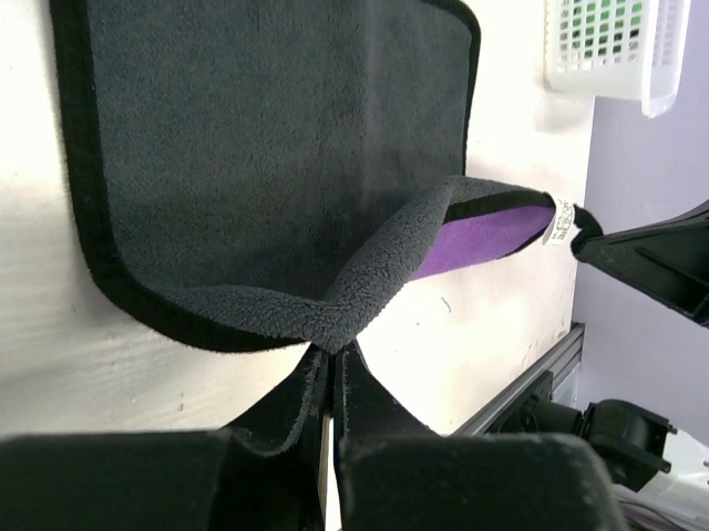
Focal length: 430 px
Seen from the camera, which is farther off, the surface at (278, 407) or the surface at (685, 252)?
The surface at (685, 252)
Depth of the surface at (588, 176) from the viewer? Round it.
~29in
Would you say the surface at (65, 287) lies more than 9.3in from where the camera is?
Nope
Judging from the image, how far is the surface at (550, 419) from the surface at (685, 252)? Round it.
~12in
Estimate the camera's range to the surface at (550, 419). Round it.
~20in
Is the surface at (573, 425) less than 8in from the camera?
Nope
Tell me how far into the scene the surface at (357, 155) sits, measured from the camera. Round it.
~10in
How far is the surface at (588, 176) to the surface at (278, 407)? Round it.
~31in
